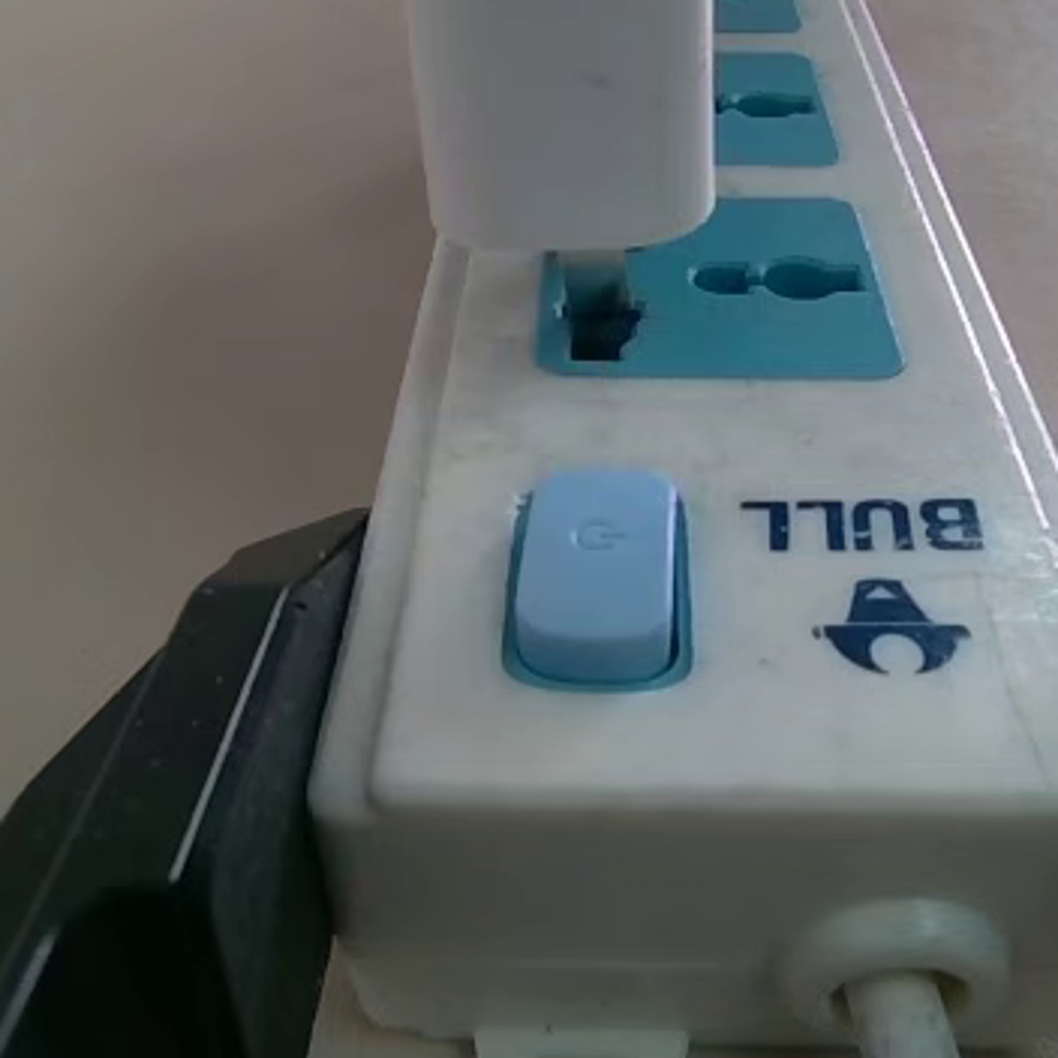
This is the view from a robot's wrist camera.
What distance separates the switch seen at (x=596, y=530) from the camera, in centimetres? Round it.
About 8 cm.
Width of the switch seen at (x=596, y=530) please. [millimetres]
I'd say 11 mm.
